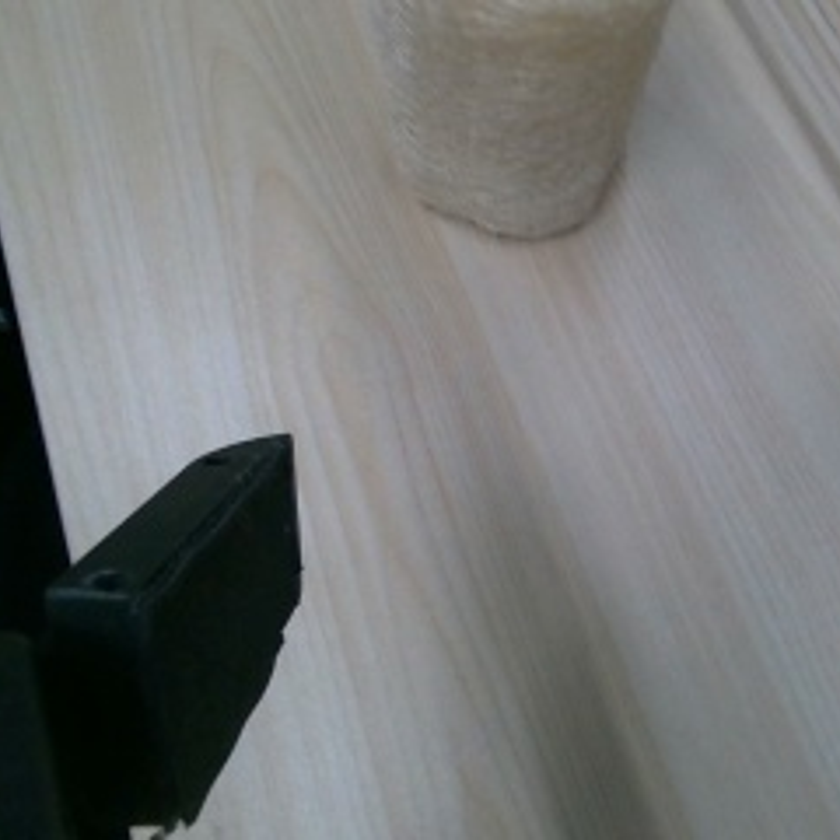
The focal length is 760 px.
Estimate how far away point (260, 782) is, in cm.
15.9
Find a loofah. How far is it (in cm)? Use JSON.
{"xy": [516, 75], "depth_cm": 14.5}
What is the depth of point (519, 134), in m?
0.160
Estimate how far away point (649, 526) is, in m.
0.173
